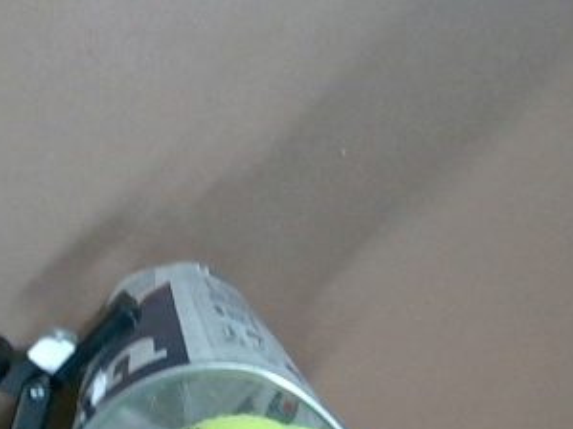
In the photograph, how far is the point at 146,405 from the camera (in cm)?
19.5

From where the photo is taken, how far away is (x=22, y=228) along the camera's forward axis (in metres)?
0.352

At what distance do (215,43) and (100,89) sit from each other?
58 millimetres

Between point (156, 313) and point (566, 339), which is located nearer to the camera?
point (156, 313)

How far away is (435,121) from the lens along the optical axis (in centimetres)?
38.6

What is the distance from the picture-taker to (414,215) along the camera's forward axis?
1.284 ft

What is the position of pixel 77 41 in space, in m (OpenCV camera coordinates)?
(-0.096, -0.080, 0.345)

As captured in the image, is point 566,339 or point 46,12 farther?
point 566,339

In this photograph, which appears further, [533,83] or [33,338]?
[533,83]

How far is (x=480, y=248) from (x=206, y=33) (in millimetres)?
183

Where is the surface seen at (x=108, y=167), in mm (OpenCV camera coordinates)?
(-85, -22, 356)

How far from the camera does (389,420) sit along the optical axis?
40.7cm

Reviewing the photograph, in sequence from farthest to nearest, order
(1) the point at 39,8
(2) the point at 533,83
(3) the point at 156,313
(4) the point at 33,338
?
(2) the point at 533,83
(4) the point at 33,338
(1) the point at 39,8
(3) the point at 156,313

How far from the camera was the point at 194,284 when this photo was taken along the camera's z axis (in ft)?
1.023

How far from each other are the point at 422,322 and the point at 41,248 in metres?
0.202

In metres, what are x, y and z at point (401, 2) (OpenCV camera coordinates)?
(0.057, -0.105, 0.373)

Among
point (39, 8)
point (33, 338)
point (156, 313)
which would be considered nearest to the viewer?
point (156, 313)

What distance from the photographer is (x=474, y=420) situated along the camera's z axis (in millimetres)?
418

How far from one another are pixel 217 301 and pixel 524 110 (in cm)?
20.3

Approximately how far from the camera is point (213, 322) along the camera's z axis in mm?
260

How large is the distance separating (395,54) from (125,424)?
247mm

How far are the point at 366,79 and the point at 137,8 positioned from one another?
11.6 centimetres

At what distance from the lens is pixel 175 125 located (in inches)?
14.15
